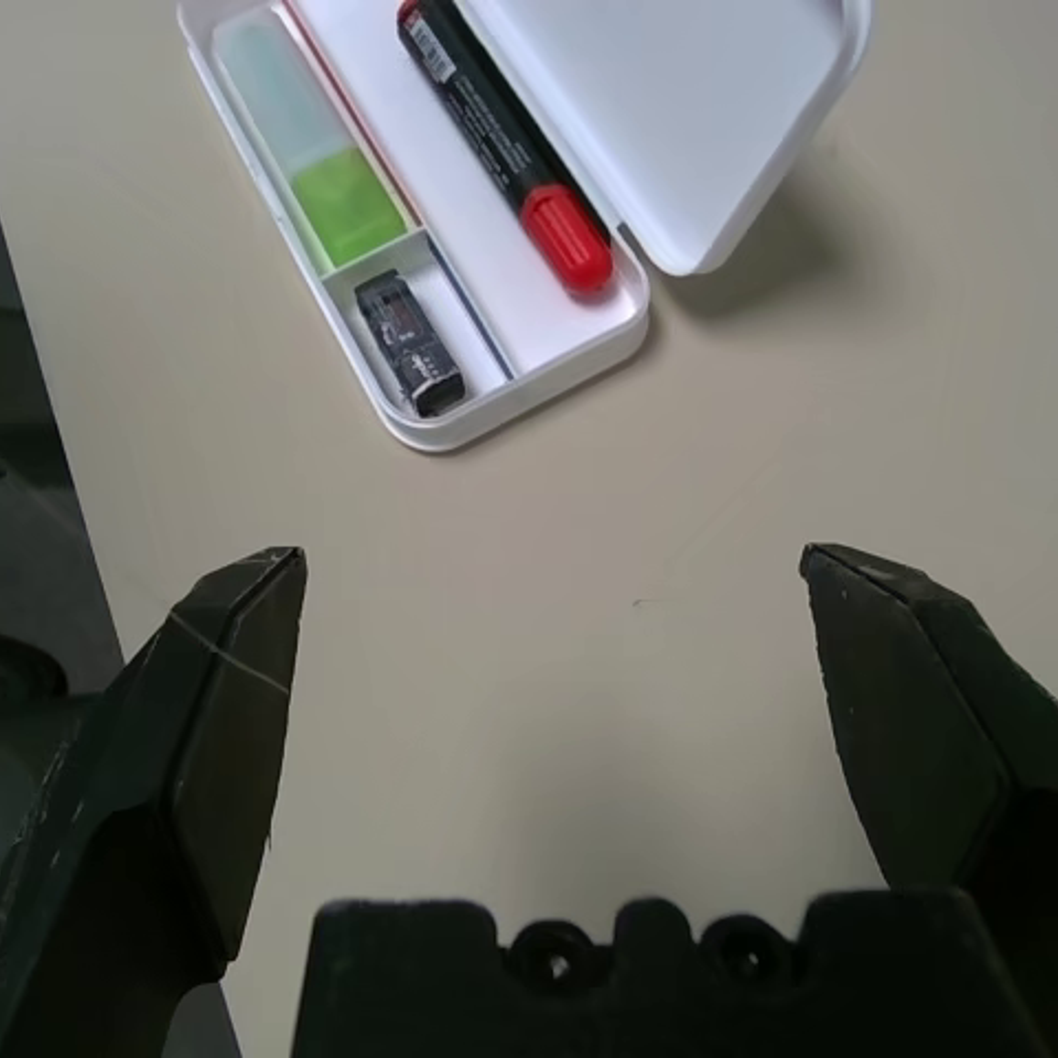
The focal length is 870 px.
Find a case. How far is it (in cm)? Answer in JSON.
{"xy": [679, 109], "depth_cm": 23.2}
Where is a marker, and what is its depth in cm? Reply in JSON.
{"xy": [527, 170], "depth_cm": 26.2}
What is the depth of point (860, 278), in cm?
26.0
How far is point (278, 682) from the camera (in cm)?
10.8
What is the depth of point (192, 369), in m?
0.27
